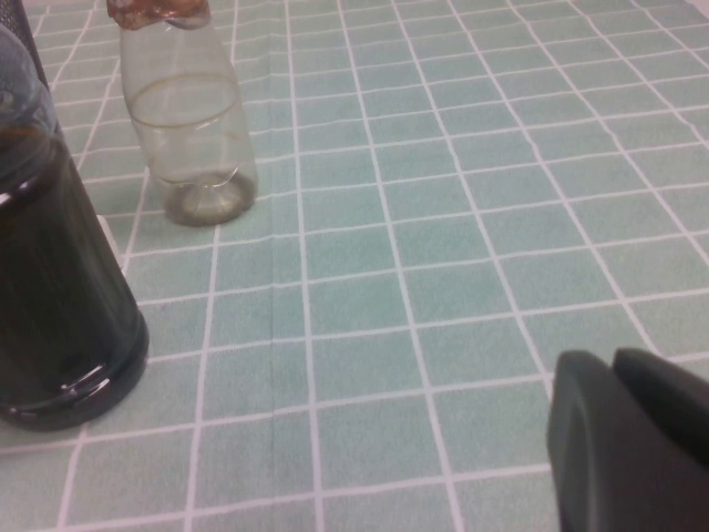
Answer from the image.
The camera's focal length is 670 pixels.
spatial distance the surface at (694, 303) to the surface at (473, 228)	0.113 m.
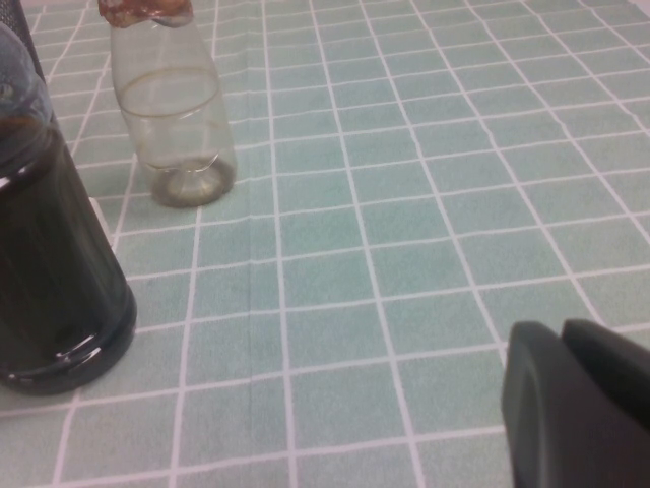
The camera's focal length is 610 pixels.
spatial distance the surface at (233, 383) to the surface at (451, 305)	0.114 m.
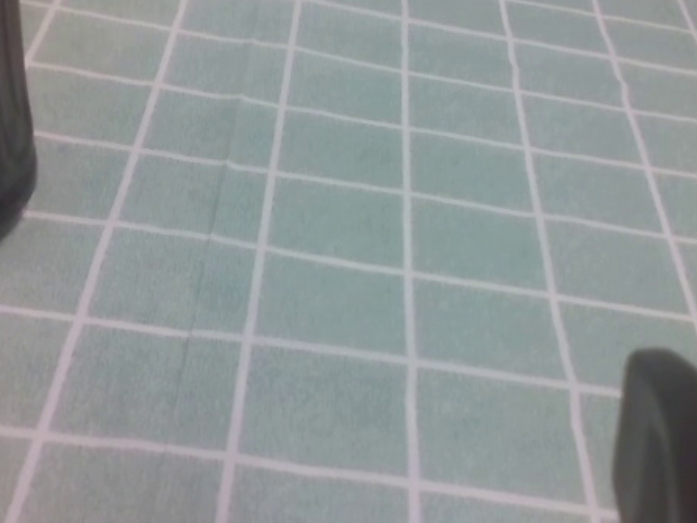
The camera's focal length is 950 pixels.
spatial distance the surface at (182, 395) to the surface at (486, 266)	0.117 m.
